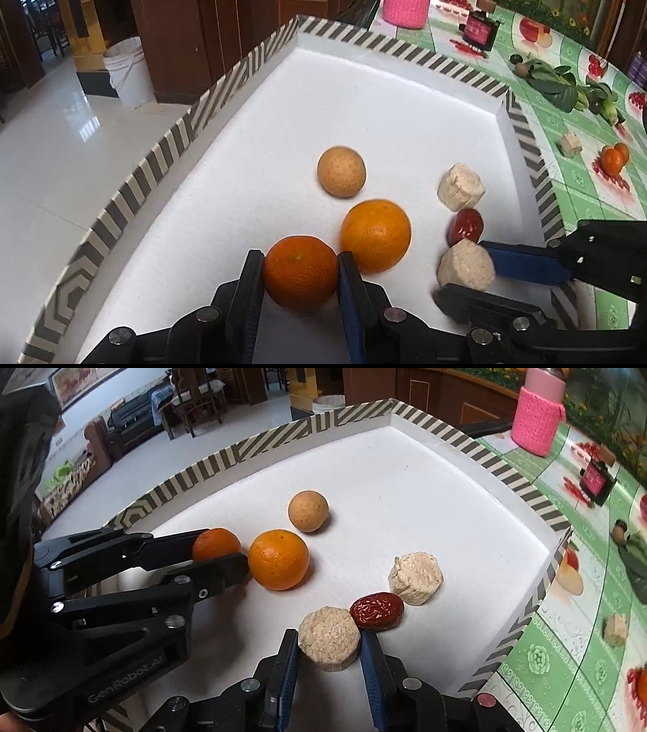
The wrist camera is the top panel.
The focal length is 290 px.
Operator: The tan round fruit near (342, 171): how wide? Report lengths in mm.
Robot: 26
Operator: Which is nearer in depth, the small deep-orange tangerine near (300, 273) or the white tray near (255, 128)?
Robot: small deep-orange tangerine
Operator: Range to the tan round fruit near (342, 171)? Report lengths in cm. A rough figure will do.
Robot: 15
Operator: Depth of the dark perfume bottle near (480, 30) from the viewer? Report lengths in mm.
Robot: 359
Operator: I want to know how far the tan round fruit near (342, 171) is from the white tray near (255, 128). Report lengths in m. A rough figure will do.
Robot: 0.07
